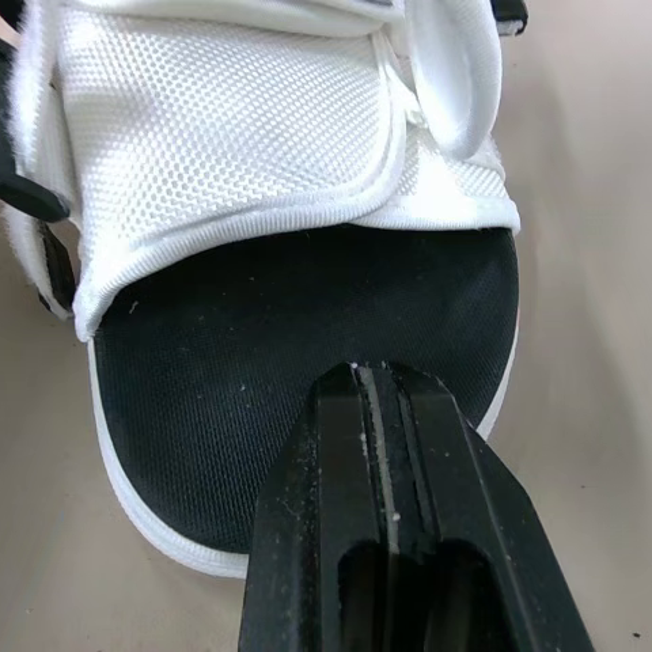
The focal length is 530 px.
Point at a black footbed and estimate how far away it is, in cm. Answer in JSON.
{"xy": [211, 347], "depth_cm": 10.2}
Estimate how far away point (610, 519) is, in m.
0.105
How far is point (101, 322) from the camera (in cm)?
10.3
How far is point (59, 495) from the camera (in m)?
0.101
